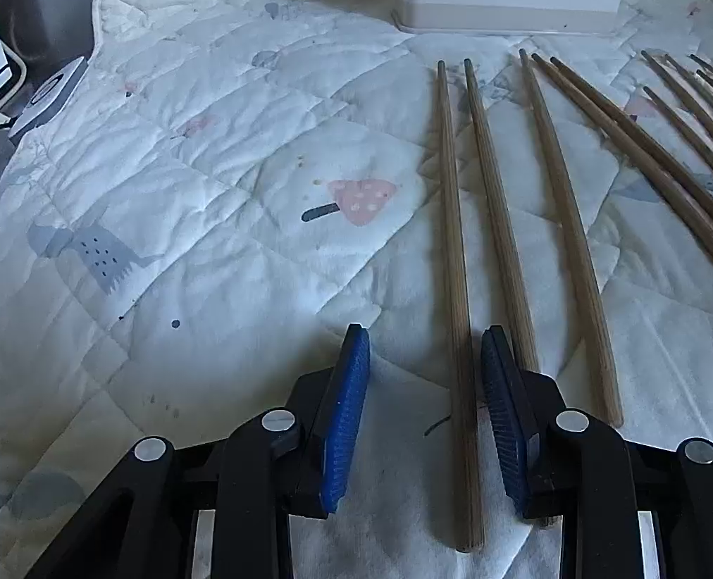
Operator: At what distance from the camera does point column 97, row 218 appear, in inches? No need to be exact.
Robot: approx. 7 in
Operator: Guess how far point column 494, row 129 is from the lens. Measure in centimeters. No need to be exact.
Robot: approx. 19 cm
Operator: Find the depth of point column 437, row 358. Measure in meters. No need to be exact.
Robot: approx. 0.13 m
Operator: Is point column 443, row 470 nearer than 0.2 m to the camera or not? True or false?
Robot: true
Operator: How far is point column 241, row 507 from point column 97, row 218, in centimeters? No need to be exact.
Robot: approx. 16 cm
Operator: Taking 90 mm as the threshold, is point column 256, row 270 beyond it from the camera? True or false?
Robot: true
